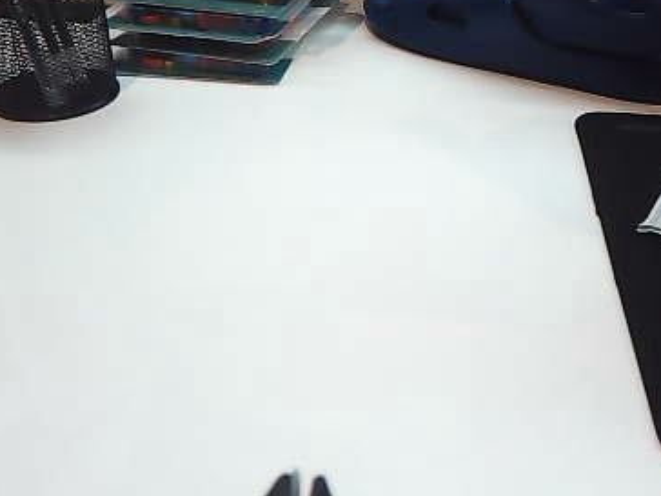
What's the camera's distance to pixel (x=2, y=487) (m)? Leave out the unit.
0.293
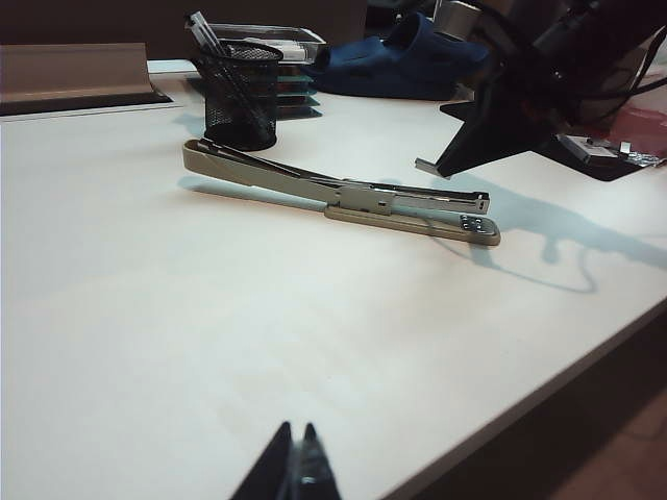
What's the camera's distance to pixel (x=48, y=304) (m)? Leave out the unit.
0.299
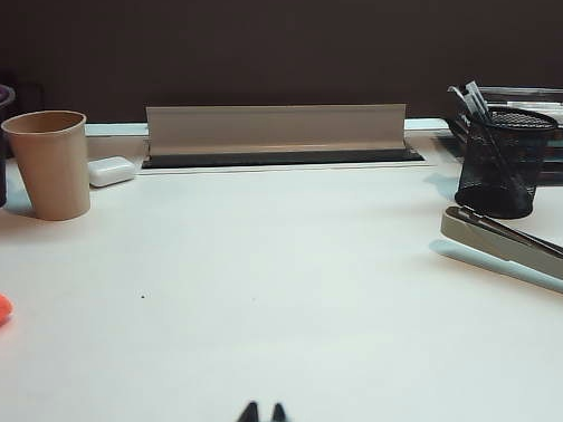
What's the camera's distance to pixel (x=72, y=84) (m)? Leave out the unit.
0.728
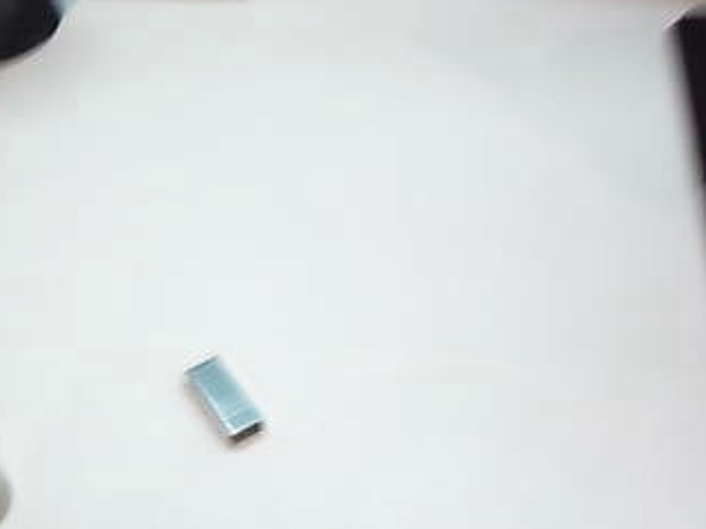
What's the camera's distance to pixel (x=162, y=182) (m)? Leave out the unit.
0.424
